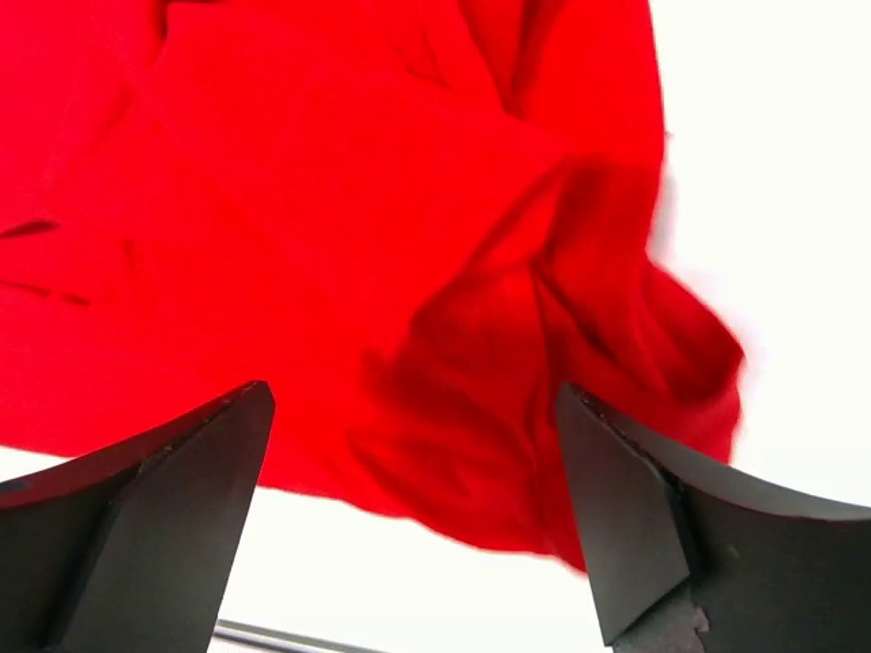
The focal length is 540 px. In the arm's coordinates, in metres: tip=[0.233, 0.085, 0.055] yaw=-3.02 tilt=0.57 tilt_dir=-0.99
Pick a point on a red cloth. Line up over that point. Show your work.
Red cloth: at (200, 227)
Where the gripper would land: (449, 342)
Error right in the image ≈ -0.096 m
Error up in the image ≈ 0.034 m
Image right, in the arm's axes = (cos(yaw), sin(yaw)) = (cos(-3.02), sin(-3.02)) = (-0.993, -0.121)
Image up, in the arm's axes = (-sin(yaw), cos(yaw)) = (0.121, -0.993)
Move = error right × image right + error up × image up = -0.096 × (-0.993, -0.121) + 0.034 × (0.121, -0.993) = (0.099, -0.022) m
Goal = tip + move = (0.233, 0.085) + (0.099, -0.022) = (0.332, 0.063) m
Distance to move = √(0.099² + (-0.022)²) = 0.101 m
Lined up before moving (within 0.02 m)? 0.101 ≥ 0.02, so no
